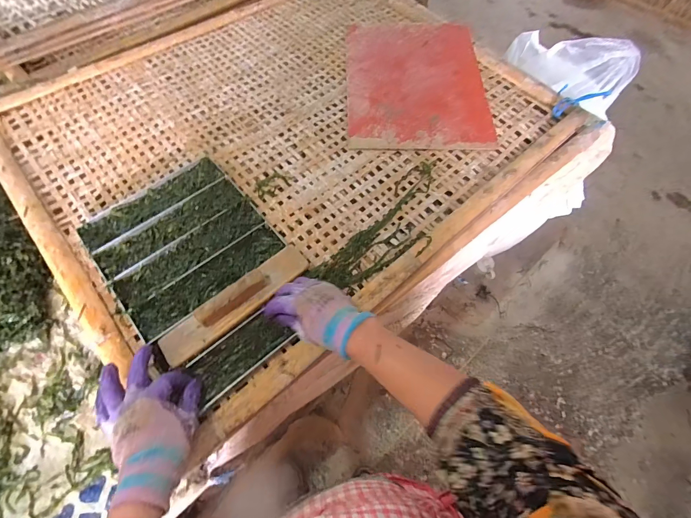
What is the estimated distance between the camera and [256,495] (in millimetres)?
1147

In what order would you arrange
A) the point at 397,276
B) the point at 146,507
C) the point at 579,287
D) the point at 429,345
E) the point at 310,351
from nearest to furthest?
the point at 146,507
the point at 310,351
the point at 397,276
the point at 429,345
the point at 579,287

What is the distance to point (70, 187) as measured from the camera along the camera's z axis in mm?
618

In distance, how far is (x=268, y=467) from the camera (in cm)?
118.4

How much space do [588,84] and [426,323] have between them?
97.0 centimetres

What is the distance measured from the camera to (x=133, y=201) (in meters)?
0.589

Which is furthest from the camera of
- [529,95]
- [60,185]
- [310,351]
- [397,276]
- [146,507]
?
[529,95]

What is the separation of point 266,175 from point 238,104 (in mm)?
212

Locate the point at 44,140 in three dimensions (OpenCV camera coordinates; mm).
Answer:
(-580, -228, 668)

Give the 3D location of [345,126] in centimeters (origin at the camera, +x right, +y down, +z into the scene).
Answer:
(-0.1, -27.6, 72.6)

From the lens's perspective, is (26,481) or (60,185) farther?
(60,185)

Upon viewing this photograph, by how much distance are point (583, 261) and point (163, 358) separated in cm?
181.2

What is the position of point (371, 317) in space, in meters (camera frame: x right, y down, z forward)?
(0.034, 0.075, 0.451)

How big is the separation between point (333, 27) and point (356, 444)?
1.306 m

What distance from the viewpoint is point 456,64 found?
31.64 inches

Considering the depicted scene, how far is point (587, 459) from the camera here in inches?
50.09

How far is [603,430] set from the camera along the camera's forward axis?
1341mm

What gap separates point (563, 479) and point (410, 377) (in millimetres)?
155

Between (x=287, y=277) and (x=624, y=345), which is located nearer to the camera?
(x=287, y=277)

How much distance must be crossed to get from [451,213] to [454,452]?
0.407 metres

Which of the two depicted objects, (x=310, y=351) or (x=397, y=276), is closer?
(x=310, y=351)

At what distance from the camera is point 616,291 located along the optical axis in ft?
5.208

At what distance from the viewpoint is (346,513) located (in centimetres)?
33.5
